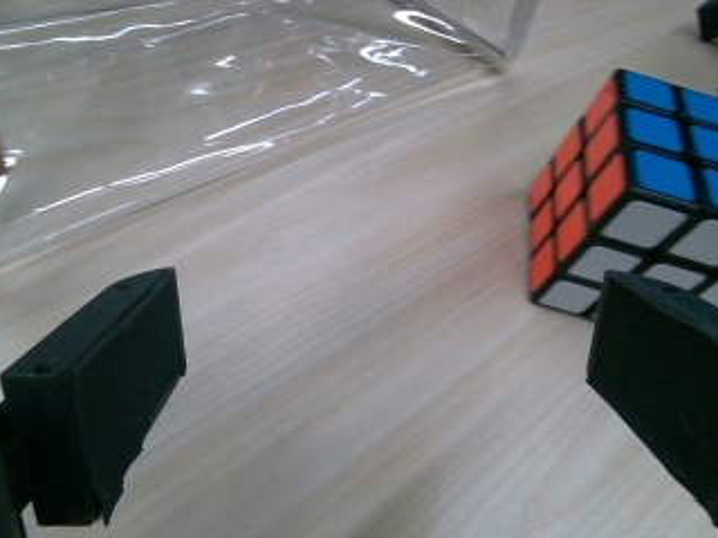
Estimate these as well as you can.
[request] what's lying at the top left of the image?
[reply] clear shiny plastic
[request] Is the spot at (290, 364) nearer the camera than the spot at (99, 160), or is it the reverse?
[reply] The spot at (290, 364)
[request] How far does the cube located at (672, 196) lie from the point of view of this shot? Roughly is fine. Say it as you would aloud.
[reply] One hundred twenty-five millimetres
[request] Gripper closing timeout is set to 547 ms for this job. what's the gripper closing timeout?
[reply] 547 ms
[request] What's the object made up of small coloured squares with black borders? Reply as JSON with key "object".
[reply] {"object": "Rubik's cube"}
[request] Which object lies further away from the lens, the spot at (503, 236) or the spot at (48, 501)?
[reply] The spot at (503, 236)
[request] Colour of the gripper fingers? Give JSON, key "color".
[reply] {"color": "black"}
